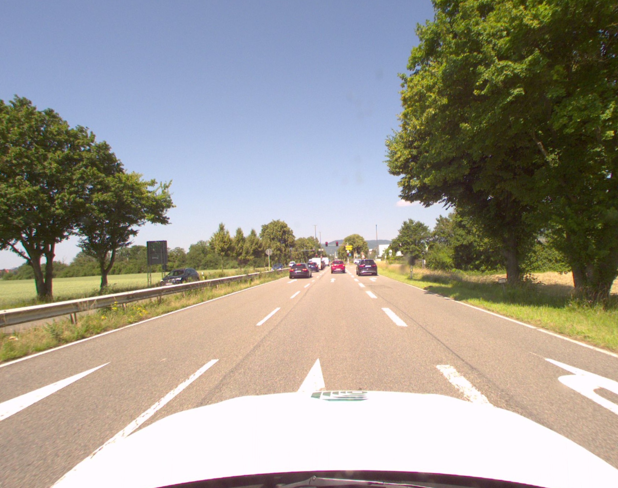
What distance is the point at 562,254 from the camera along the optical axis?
10.2 metres

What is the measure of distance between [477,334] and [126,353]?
6.46m

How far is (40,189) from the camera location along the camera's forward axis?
2338 centimetres

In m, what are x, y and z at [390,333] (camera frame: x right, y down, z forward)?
(1.70, 1.82, 6.91)

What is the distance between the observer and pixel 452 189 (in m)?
18.0

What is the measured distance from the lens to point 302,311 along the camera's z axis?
34.7 feet

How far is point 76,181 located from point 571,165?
27.0 metres

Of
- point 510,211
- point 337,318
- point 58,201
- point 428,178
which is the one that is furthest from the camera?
point 58,201

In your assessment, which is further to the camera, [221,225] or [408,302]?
[221,225]

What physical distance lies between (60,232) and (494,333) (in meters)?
27.6

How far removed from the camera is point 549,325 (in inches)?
271

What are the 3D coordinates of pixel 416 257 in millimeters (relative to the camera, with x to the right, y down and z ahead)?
(20377, 2651, 63719)

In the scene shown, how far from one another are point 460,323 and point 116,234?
1155 inches

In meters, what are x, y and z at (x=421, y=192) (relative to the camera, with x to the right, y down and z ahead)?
(6.09, -2.71, 18.30)

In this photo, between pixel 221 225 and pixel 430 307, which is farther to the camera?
pixel 221 225

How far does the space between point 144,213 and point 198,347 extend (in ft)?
83.4

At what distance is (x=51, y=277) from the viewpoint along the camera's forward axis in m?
26.9

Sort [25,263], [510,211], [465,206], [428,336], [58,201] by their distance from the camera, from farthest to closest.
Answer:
[25,263] → [58,201] → [465,206] → [510,211] → [428,336]

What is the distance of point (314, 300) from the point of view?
519 inches

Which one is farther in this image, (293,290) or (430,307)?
(293,290)

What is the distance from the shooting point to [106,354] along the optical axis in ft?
20.3

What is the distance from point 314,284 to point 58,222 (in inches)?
733

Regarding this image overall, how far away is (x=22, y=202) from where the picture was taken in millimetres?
23035
